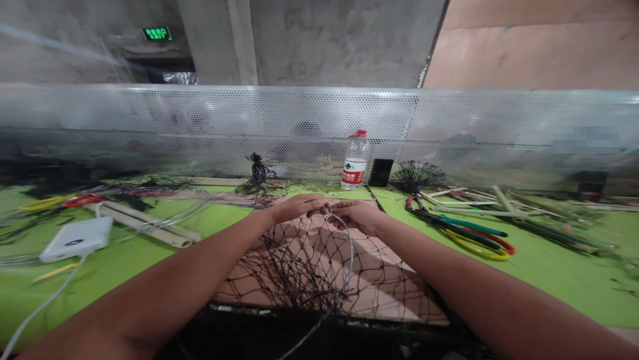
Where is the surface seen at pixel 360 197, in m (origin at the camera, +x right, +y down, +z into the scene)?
(0.169, 0.089, 0.627)

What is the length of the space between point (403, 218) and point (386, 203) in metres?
0.100

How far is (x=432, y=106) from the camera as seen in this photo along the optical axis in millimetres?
1377

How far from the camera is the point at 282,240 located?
35.7cm

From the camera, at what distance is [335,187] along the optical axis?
0.739 m

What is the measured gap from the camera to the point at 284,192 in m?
0.643

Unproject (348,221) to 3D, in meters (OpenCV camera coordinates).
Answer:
(0.072, 0.125, 0.367)

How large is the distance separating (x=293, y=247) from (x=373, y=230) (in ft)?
0.590

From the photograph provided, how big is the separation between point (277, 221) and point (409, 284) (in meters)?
0.271

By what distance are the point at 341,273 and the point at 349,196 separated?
39.1cm

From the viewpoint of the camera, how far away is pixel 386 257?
32.2cm

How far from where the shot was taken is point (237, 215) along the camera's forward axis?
47.9 centimetres

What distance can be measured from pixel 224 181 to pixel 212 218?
0.325m

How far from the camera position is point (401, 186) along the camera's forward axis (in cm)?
67.4

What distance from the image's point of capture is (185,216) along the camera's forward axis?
45.1 centimetres

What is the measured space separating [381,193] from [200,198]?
2.337ft

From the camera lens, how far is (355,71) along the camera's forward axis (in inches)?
72.97

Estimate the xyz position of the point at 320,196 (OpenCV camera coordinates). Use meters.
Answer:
(0.005, 0.048, 0.350)
